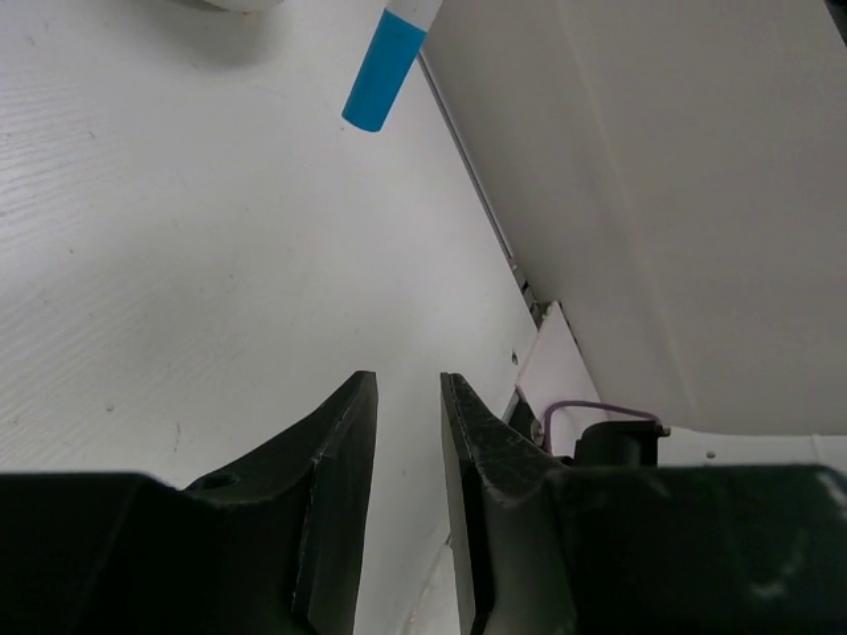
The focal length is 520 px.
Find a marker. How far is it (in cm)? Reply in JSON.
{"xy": [406, 20], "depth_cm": 13.1}
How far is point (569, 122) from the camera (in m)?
0.58
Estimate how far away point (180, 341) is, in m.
0.26
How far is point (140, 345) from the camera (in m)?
0.24
